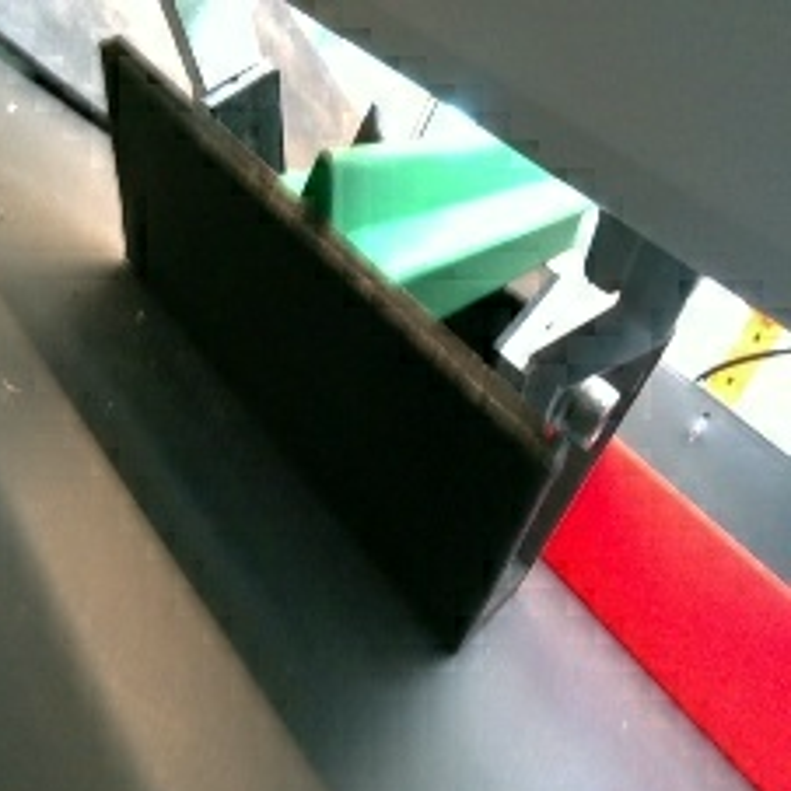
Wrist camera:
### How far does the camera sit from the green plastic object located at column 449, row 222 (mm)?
132 millimetres

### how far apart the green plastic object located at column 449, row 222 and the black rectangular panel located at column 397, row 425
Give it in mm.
56 millimetres

